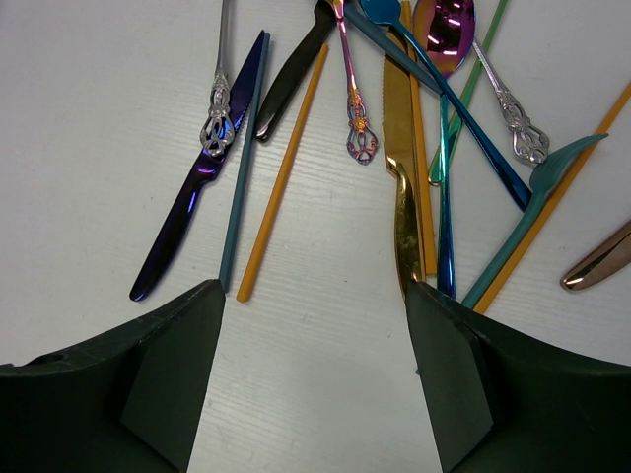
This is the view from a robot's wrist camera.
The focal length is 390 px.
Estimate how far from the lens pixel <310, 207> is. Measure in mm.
Around 259 mm.
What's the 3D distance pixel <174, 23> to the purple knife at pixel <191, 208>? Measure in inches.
Around 5.9 in.
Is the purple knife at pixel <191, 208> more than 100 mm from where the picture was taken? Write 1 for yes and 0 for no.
1
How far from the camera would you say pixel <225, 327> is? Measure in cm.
Around 26.0 cm.
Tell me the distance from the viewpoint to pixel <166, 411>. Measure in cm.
Around 9.6 cm.
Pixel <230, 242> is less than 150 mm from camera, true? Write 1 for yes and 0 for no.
0
